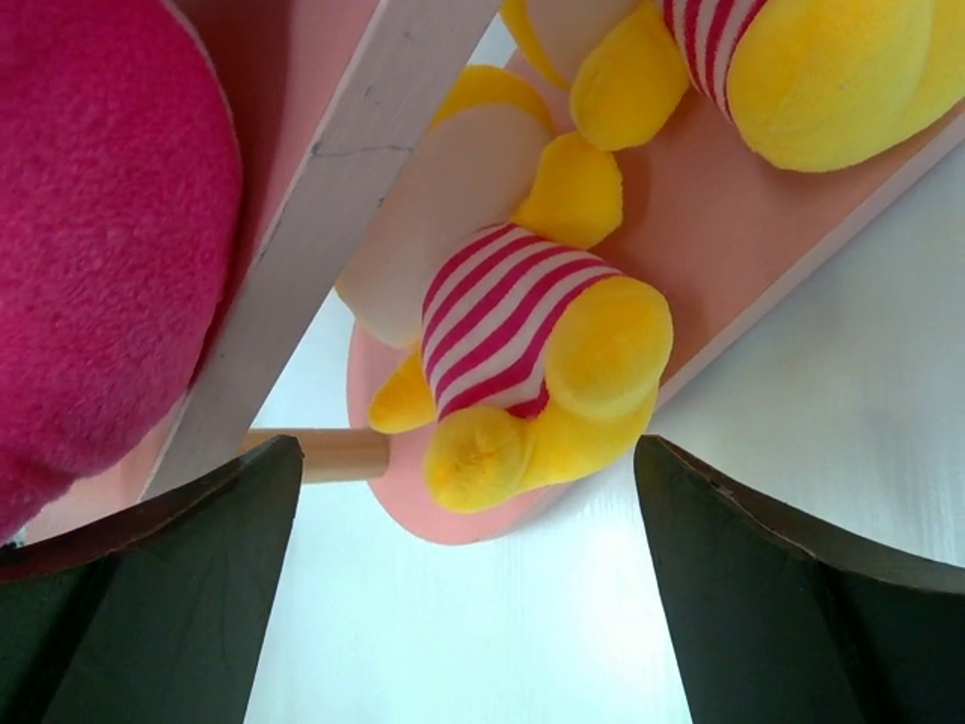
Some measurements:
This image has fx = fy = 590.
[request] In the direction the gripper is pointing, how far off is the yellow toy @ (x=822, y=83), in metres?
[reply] 0.045 metres from the fingertips.
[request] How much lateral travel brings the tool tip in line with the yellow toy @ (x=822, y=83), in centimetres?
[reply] It's 7.6 centimetres to the right.
